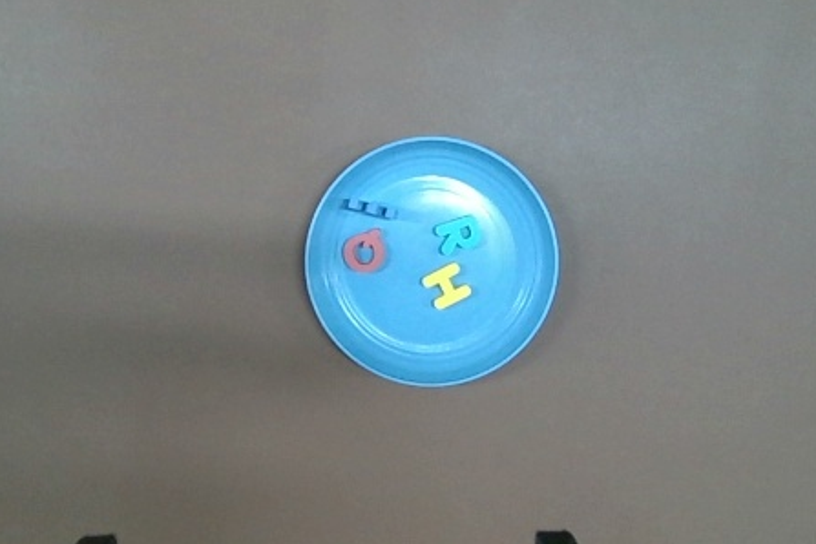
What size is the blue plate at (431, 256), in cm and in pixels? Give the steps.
Real span ~ 19.7 cm
Opposite edges: (305, 261), (557, 261)
Apparent span = 557 - 305 = 252 px
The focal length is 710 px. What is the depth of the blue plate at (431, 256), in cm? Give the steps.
Depth = focal length * real span / apparent span = 710 * 19.7 / 252 = 55.5 cm
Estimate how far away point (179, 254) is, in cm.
59.1
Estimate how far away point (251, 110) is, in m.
0.568
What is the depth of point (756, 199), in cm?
54.9
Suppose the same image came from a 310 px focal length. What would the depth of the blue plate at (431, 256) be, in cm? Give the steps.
Depth = focal length * real span / apparent span = 310 * 19.7 / 252 = 24.2 cm
